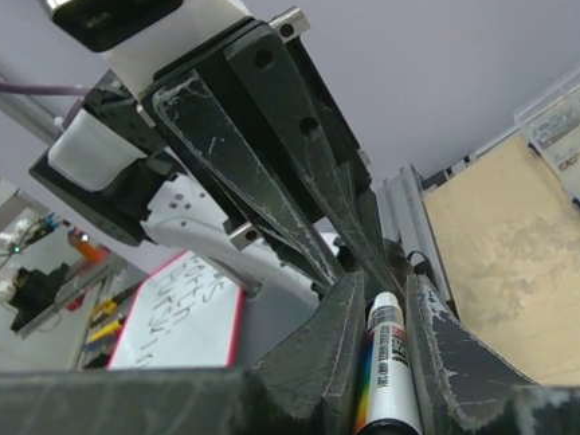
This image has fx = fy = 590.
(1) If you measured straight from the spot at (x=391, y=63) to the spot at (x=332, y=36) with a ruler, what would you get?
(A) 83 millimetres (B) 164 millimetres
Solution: A
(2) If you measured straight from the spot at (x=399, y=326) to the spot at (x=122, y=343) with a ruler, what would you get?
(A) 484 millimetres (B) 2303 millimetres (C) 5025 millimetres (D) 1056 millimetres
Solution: D
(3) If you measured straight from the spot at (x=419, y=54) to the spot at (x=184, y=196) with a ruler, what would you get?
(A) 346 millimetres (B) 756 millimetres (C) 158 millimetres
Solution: A
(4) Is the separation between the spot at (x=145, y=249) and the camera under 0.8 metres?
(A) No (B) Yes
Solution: A
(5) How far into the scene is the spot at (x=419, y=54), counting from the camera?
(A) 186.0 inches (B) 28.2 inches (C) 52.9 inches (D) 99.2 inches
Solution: B
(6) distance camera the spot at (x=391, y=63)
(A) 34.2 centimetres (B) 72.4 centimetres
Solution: B
